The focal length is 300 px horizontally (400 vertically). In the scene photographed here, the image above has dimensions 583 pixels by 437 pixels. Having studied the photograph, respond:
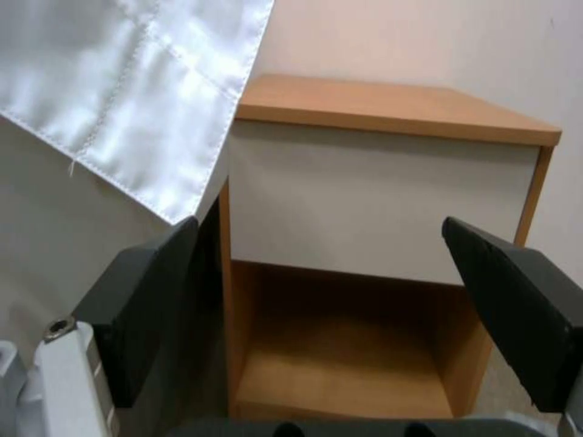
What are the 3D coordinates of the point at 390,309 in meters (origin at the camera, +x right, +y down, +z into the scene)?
(0.233, 0.163, 0.703)

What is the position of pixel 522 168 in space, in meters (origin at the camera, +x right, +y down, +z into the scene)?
(0.264, -0.042, 0.337)

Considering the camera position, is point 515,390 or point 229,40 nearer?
point 229,40

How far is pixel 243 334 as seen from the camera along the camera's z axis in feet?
1.76

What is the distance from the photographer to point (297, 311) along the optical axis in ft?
2.28

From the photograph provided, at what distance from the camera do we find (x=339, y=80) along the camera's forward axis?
0.65 metres

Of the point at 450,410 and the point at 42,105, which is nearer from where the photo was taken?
the point at 42,105

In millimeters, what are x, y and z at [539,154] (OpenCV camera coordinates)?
(277, -53, 330)

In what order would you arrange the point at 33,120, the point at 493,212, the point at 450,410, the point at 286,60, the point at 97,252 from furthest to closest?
1. the point at 286,60
2. the point at 450,410
3. the point at 493,212
4. the point at 97,252
5. the point at 33,120

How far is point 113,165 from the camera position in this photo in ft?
0.31

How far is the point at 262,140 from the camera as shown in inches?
13.91

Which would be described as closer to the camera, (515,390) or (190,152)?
(190,152)

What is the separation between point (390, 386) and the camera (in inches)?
22.15

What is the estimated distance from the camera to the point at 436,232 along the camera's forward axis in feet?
1.22

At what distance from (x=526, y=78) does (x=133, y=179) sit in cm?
77.6

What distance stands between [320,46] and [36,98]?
610 millimetres

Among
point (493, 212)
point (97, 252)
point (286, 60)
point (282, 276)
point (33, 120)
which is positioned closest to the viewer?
point (33, 120)

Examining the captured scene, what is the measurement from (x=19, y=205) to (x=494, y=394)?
83.7 cm

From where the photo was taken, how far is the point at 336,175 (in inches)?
14.17

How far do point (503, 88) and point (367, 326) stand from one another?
47.8 cm

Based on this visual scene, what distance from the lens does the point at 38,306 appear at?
6.14 inches

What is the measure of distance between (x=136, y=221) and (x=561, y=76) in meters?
0.80

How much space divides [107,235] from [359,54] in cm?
57.9
